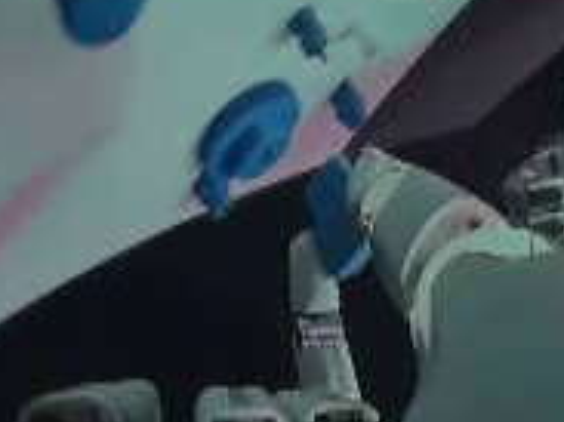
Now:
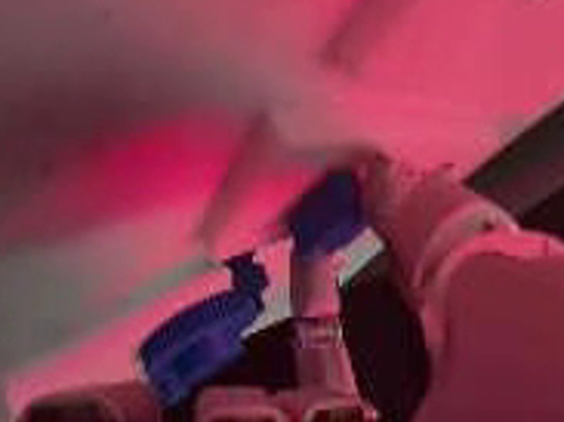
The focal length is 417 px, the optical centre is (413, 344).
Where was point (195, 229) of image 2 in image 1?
out of view
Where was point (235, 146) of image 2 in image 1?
out of view
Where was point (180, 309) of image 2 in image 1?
[245, 88]
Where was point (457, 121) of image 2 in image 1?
out of view
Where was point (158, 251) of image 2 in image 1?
out of view
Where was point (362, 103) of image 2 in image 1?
out of view
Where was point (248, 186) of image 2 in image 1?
out of view
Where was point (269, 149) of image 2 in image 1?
out of view
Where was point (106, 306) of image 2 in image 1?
[205, 39]
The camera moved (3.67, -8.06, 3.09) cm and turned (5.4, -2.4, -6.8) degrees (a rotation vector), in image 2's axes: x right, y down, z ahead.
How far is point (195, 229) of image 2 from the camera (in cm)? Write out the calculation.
Same point in image 1: out of view, so can't triangulate
Depth by eye ≈ 11.3 cm
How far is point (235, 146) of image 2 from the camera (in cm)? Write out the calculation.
Same point in image 1: out of view, so can't triangulate
Depth by eye ≈ 9.0 cm
